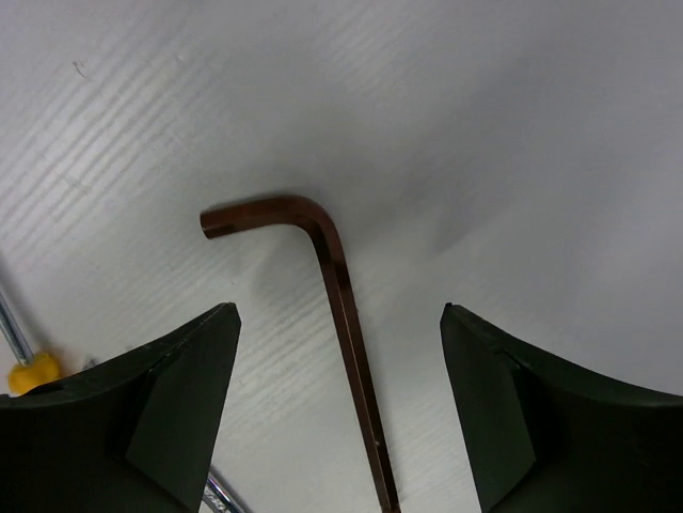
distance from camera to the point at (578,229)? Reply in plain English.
It's 6.7 inches away.
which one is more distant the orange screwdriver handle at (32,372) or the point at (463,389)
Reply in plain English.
The orange screwdriver handle at (32,372) is the farther one.
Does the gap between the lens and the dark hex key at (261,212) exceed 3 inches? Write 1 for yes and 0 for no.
1
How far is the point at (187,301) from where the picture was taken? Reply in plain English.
It's 6.5 inches away.
